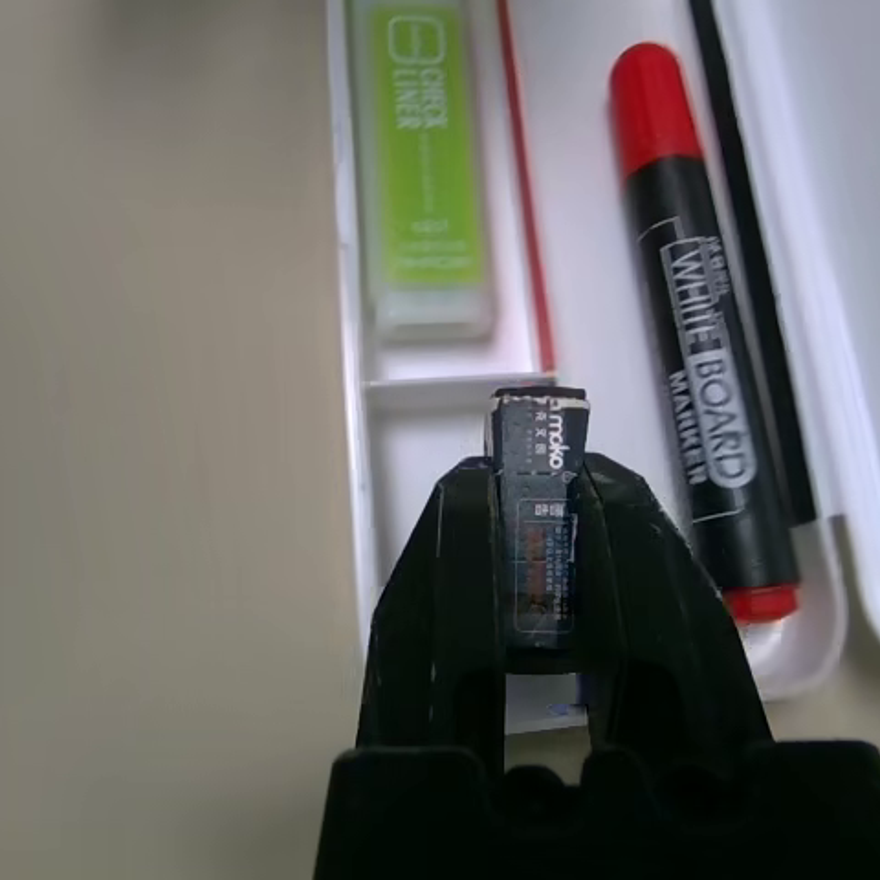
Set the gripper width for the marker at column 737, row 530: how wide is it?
1.6 cm.
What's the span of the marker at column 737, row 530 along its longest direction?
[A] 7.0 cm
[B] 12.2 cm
B
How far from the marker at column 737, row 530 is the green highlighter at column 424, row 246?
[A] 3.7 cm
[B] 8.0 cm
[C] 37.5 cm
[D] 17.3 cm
B
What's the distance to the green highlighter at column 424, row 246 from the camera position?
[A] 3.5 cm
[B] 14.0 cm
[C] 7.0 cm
B
